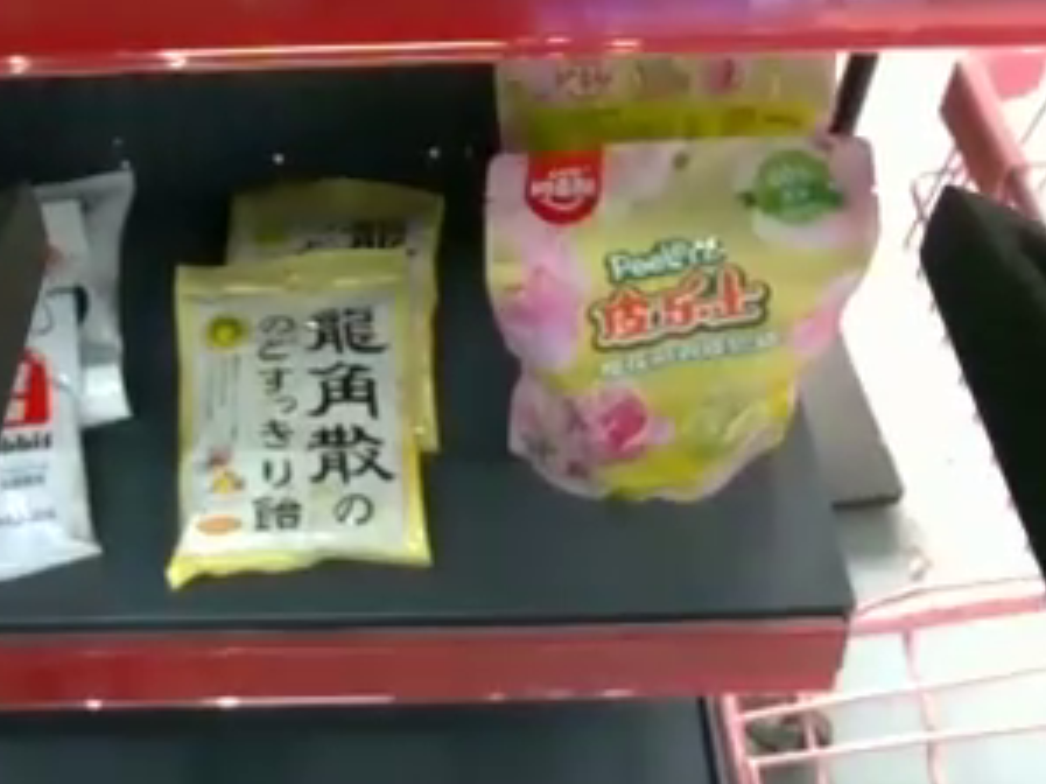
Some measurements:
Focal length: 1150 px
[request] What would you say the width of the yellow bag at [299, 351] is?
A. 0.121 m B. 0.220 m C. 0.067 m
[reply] A.
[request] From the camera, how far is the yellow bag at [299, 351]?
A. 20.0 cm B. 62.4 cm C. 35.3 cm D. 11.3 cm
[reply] B.
